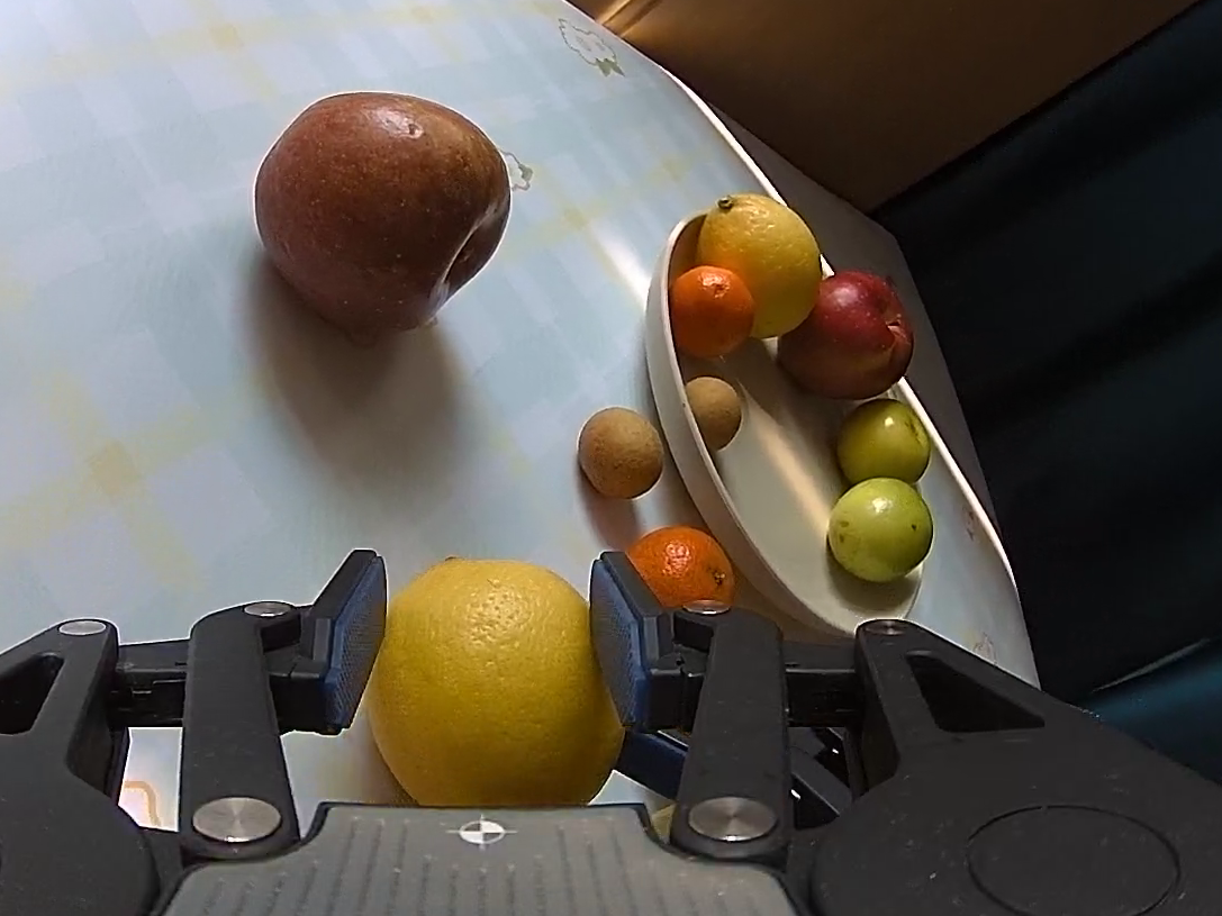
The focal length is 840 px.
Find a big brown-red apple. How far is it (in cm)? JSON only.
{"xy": [851, 350], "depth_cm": 34.2}
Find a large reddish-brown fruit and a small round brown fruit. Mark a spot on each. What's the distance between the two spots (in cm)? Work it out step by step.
Large reddish-brown fruit: at (383, 198), depth: about 18.5 cm
Small round brown fruit: at (621, 446), depth: about 25.0 cm
Difference across the image: about 8.8 cm
Depth difference = 25.0 - 18.5 = 6.5 cm
Straight-line distance = sqrt(difference across the image^2 + depth difference^2) = sqrt(8.8^2 + 6.5^2) = 10.9 cm
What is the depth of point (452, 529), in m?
0.22
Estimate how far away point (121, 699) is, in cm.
8.6
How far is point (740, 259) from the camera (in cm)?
32.4
